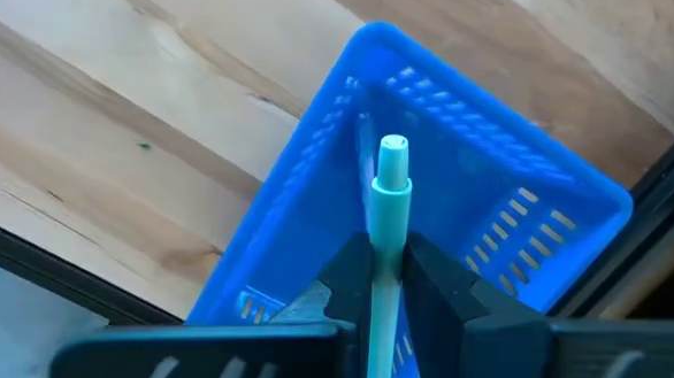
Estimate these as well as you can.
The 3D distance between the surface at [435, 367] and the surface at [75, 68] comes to 189mm.
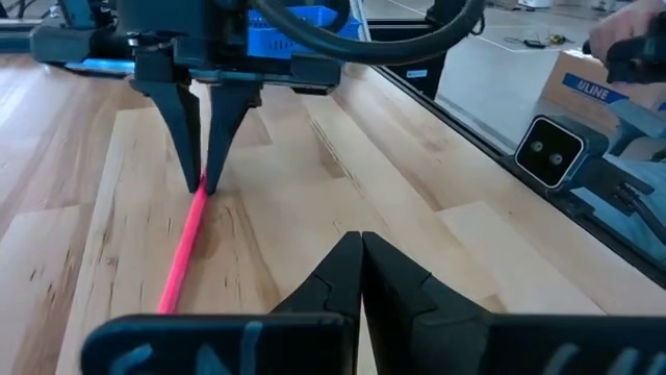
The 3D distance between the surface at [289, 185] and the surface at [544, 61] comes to 4340mm.
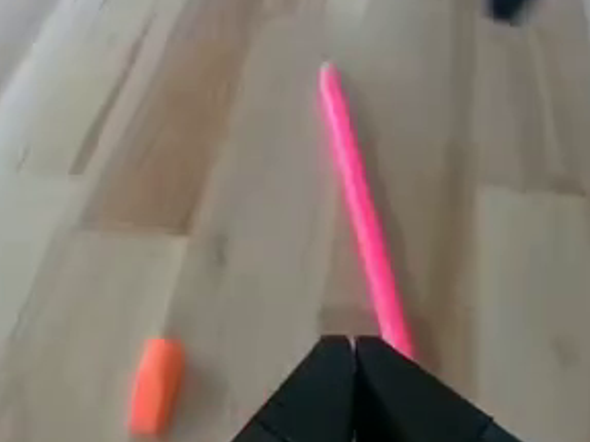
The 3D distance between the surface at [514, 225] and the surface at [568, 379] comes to 52mm.
